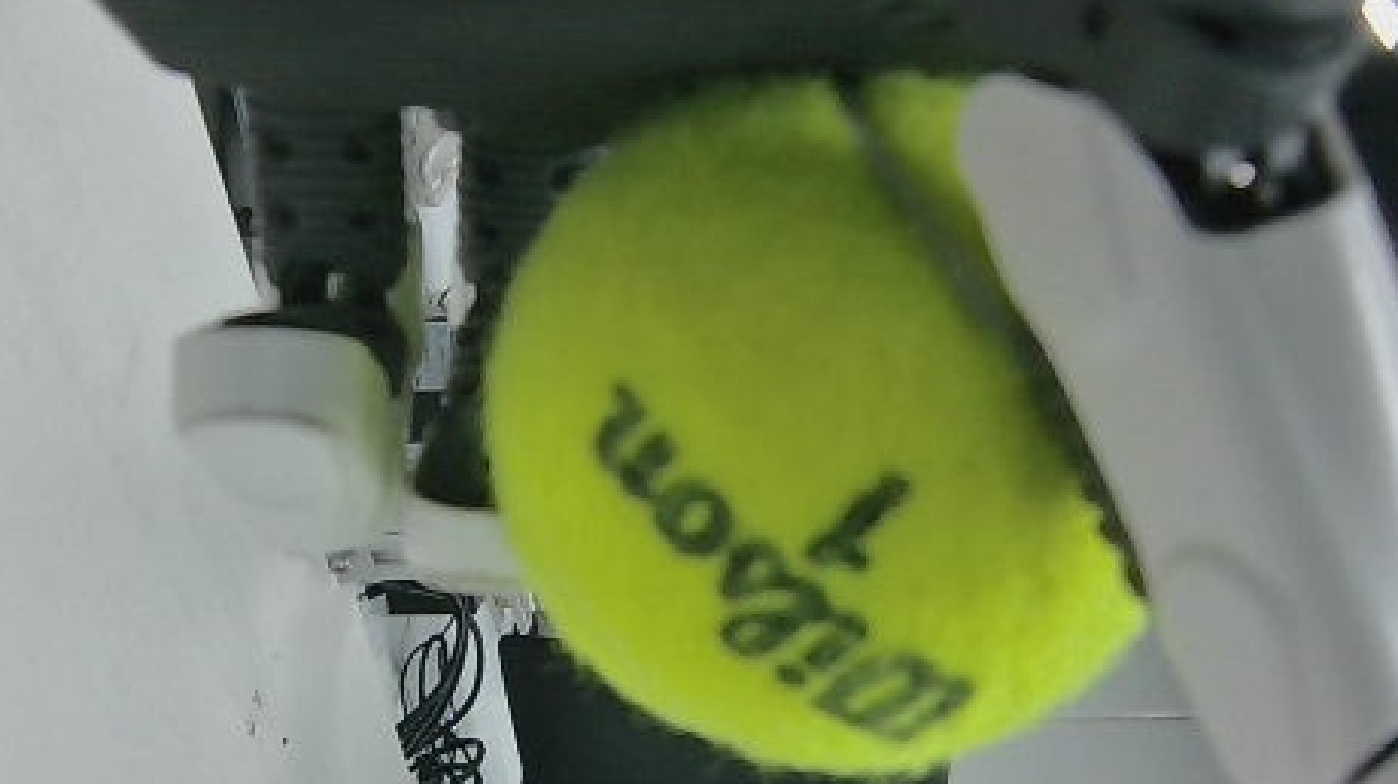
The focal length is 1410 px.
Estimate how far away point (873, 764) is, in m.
0.11
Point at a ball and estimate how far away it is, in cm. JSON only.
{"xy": [797, 508], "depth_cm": 9.5}
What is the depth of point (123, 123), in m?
0.47
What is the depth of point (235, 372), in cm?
13.5
